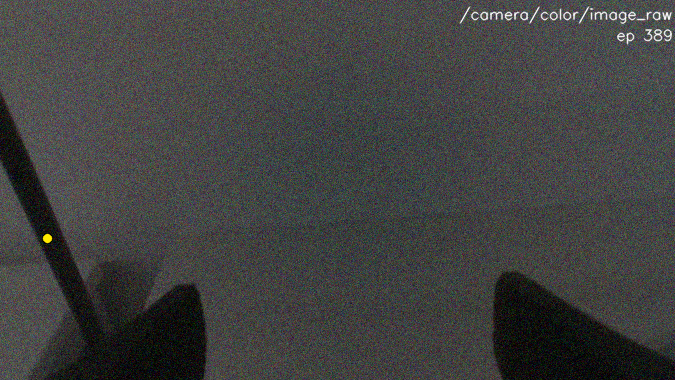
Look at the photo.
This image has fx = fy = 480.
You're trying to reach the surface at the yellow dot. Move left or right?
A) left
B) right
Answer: A) left
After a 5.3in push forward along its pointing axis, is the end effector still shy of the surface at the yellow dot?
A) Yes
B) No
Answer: A) Yes
